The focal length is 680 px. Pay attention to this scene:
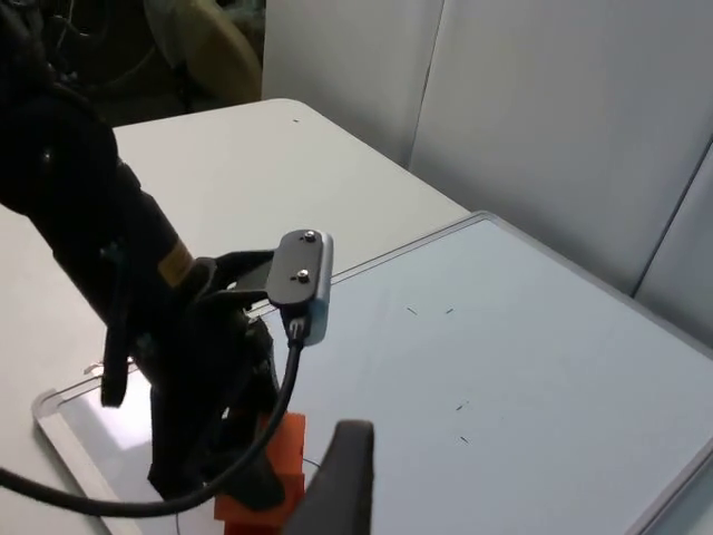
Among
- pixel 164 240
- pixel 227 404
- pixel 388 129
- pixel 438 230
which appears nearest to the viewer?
pixel 164 240

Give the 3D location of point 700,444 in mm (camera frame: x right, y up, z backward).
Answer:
(311, -142, -618)

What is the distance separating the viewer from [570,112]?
31.48 inches

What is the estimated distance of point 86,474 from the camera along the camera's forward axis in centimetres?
50.7

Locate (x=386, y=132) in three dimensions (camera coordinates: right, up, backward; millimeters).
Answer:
(47, 240, -1053)

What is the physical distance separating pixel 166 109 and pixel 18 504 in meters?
2.429

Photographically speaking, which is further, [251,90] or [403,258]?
[251,90]

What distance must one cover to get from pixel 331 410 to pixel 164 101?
2.447m

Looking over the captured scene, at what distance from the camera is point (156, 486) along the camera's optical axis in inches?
13.25

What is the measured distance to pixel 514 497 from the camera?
1.788 ft

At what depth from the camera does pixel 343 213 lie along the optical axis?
855mm

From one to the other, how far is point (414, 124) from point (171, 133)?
1.148 feet

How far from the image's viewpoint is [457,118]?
936 millimetres

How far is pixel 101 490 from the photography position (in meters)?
0.499

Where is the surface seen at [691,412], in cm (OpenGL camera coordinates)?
(31.8, -11.9, -64.9)

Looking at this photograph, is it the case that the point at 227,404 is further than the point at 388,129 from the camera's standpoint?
No

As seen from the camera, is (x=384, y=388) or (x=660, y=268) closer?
(x=384, y=388)

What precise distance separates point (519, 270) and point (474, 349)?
16.5cm

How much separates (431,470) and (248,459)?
25.5cm

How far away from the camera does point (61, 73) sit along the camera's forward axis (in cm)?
29.9

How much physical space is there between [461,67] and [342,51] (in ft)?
0.803

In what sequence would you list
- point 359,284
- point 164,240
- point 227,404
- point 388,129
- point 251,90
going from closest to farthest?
point 164,240 → point 227,404 → point 359,284 → point 388,129 → point 251,90

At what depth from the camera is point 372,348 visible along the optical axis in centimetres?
65.9
